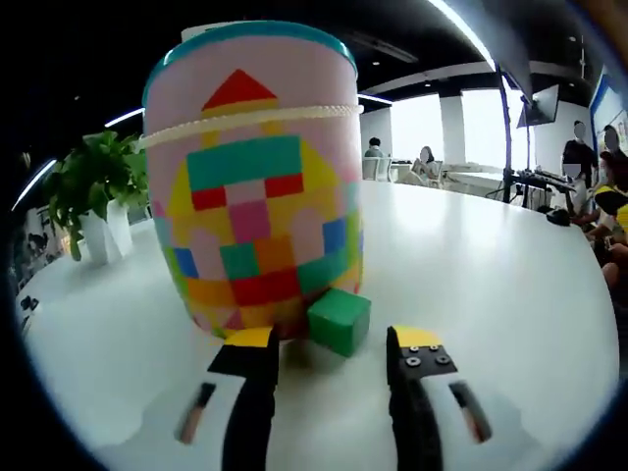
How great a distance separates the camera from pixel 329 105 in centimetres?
10.0

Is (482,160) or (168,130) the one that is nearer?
(168,130)

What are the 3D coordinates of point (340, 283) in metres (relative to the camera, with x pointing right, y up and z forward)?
(0.009, -0.032, 0.145)

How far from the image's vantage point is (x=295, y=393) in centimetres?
9.0

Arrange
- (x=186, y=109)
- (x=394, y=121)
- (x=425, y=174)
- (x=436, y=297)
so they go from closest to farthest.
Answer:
1. (x=186, y=109)
2. (x=436, y=297)
3. (x=425, y=174)
4. (x=394, y=121)

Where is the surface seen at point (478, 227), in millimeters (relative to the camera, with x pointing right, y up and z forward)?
(267, 20, 297)

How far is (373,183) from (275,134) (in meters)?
0.840

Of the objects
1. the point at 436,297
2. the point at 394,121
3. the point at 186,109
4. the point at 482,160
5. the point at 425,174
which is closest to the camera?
the point at 186,109

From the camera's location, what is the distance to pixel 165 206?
3.67 inches

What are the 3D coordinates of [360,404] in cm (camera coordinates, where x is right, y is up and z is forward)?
(1.7, -8.7, 8.2)

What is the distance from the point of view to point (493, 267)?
18.0 cm

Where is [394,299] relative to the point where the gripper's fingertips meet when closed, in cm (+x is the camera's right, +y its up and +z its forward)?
(5.9, -0.1, 3.9)

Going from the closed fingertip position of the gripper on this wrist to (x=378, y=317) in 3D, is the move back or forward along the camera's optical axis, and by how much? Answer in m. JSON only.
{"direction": "forward", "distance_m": 0.022}

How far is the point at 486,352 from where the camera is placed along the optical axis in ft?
0.299

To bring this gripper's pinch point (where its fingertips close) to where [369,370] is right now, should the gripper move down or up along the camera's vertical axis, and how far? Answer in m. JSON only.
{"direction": "down", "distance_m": 0.028}

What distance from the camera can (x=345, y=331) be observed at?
10.5 cm

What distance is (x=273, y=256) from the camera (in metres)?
0.109

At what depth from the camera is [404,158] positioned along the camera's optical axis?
486.6cm

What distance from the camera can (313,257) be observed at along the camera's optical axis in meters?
0.121

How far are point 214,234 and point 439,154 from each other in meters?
5.171

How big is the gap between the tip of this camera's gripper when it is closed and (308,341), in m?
0.024

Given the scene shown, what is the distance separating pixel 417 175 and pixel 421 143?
7.762 feet

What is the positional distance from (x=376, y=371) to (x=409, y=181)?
3.081 m

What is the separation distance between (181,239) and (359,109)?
0.500ft

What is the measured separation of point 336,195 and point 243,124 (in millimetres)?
67

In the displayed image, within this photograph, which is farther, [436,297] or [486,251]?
[486,251]
